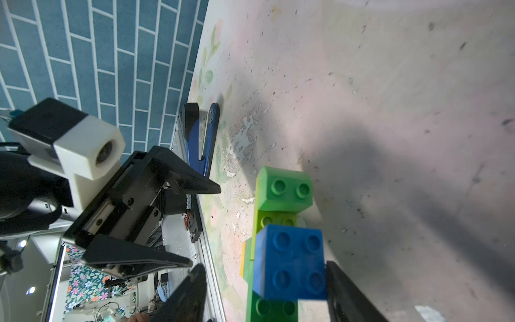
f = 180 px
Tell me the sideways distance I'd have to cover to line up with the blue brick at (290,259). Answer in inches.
It's 0.5 in right.
